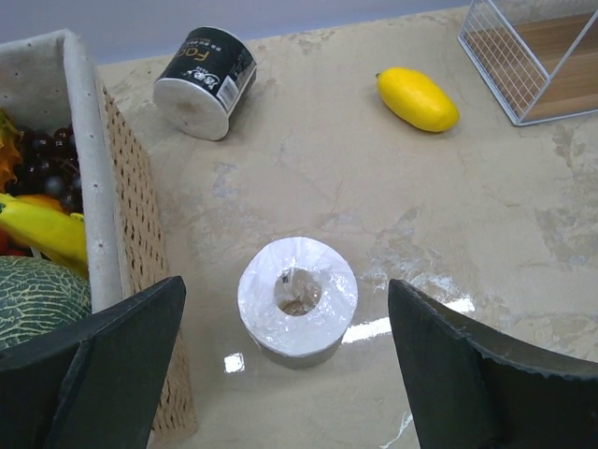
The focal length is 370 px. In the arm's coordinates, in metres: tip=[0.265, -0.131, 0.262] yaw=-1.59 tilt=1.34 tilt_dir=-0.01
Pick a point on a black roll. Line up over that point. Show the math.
Black roll: pixel (204, 83)
Spot straight below the gripper: (296, 351)
Gap right in the image ~ -0.110 m
Gap up in the image ~ 0.297 m
Image right, in the arm's axes = (cos(yaw), sin(yaw)) = (cos(-1.59), sin(-1.59)) = (-0.019, -1.000)
Image up, in the arm's axes = (-sin(yaw), cos(yaw)) = (1.000, -0.019)
Move = gap right * image right + gap up * image up = -0.110 * (-0.019, -1.000) + 0.297 * (1.000, -0.019) = (0.299, 0.104) m
Target = tip + move = (0.265, -0.131) + (0.299, 0.104) = (0.564, -0.027) m
Length of the move = sqrt(0.299**2 + 0.104**2) = 0.317 m
Lined up before moving (within 0.02 m)? 0.317 >= 0.02, so no
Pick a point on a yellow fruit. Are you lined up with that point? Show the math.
Yellow fruit: pixel (418, 98)
Spot straight below the gripper: (296, 351)
Gap right in the image ~ 0.152 m
Gap up in the image ~ 0.319 m
Image right, in the arm's axes = (cos(yaw), sin(yaw)) = (cos(-1.59), sin(-1.59)) = (-0.019, -1.000)
Image up, in the arm's axes = (-sin(yaw), cos(yaw)) = (1.000, -0.019)
Move = gap right * image right + gap up * image up = 0.152 * (-0.019, -1.000) + 0.319 * (1.000, -0.019) = (0.316, -0.158) m
Target = tip + move = (0.265, -0.131) + (0.316, -0.158) = (0.581, -0.289) m
Length of the move = sqrt(0.316**2 + (-0.158)**2) = 0.353 m
Lined up (within 0.02 m)? 0.353 >= 0.02, so no
